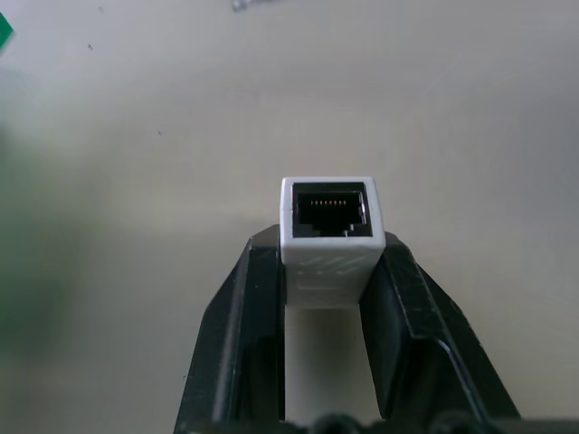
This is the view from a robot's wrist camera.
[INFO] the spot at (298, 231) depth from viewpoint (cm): 7.4
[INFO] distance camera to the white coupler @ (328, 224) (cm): 8.2
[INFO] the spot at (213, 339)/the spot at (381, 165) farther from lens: spot at (381, 165)
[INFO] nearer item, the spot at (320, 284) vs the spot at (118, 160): spot at (320, 284)
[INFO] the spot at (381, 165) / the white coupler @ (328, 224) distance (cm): 4.3
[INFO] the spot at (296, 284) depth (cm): 8.1
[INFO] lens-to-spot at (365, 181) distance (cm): 8.0
